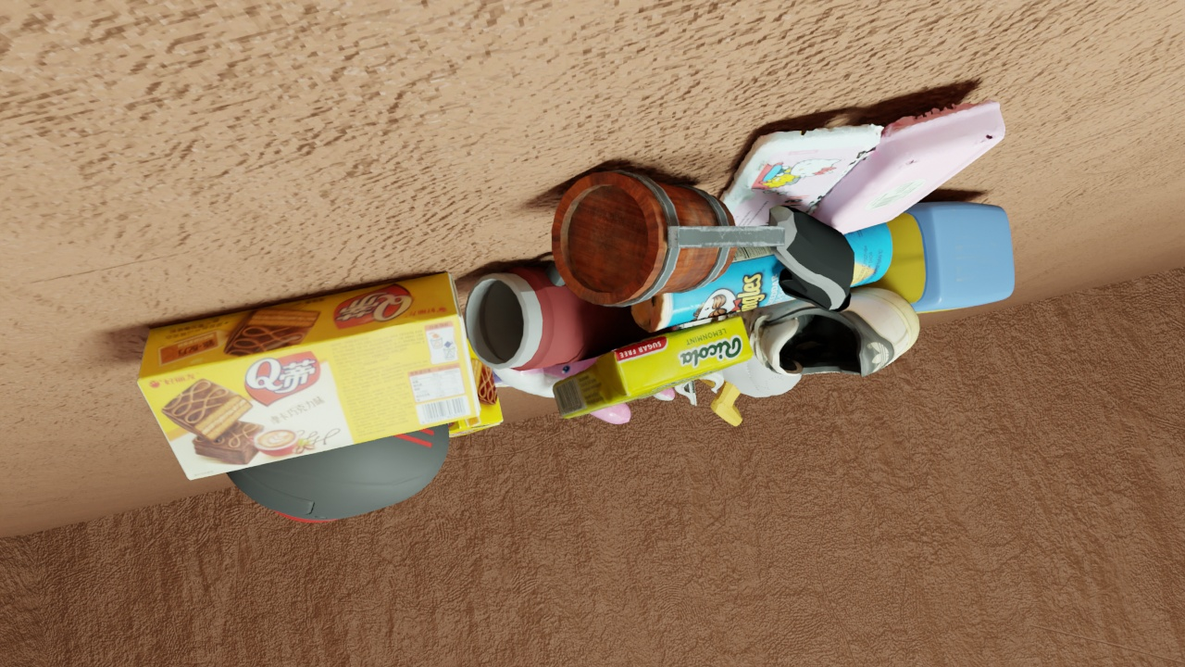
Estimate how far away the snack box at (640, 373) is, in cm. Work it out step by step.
Edge pixels: (554, 396), (748, 335)
Actual span parallel to the image plane ≈ 17.8 cm
Apparent span = √((748 - 554)² + (396 - 335)²) = 203 px
Focal length ≈ 850 px
Depth = focal length × actual span / apparent span = 850 × 17.8 / 203 = 74.5 cm
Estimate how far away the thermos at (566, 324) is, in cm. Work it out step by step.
Edge pixels: (468, 341), (630, 310)
Actual span parallel to the image plane ≈ 14.2 cm
Apparent span = √((630 - 468)² + (341 - 310)²) = 165 px
Depth = focal length × actual span / apparent span = 850 × 14.2 / 165 = 73.2 cm
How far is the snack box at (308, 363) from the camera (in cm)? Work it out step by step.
Edge pixels: (150, 408), (467, 339)
Actual span parallel to the image plane ≈ 25.1 cm
Apparent span = √((467 - 150)² + (408 - 339)²) = 324 px
Depth = focal length × actual span / apparent span = 850 × 25.1 / 324 = 65.8 cm
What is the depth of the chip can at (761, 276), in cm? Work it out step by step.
Edge pixels: (633, 306), (892, 249)
Actual span parallel to the image plane ≈ 22.4 cm
Apparent span = √((892 - 633)² + (306 - 249)²) = 265 px
Depth = focal length × actual span / apparent span = 850 × 22.4 / 265 = 71.8 cm
